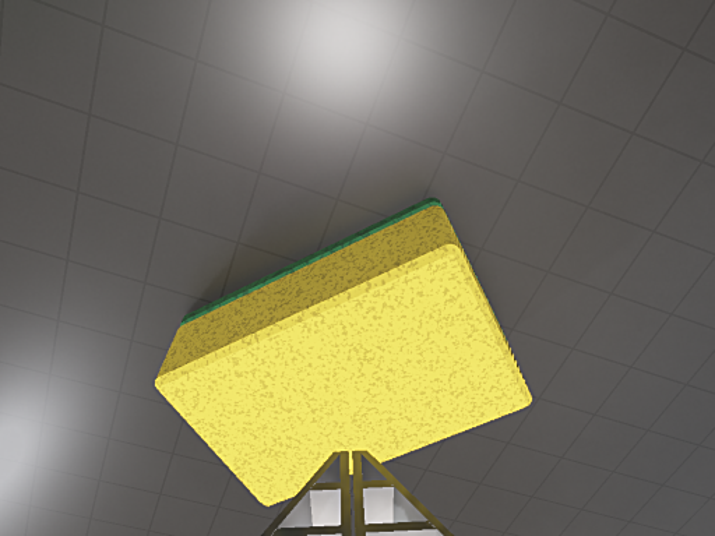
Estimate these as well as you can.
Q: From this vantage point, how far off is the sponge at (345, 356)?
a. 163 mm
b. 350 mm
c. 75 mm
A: a
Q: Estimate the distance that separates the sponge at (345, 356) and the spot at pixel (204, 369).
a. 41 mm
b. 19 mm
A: a
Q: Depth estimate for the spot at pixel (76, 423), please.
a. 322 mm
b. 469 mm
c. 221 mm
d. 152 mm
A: c
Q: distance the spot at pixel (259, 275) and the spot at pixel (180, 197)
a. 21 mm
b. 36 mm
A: b
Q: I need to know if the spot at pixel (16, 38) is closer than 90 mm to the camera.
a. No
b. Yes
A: a
